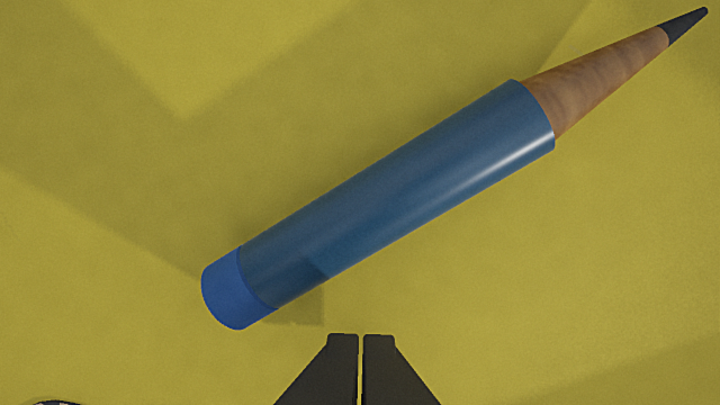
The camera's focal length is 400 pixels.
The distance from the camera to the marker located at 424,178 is 8.2 centimetres.
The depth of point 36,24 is 9.4 centimetres.
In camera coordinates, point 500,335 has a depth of 11.0 centimetres.
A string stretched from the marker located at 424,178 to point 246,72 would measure 5.0 centimetres.
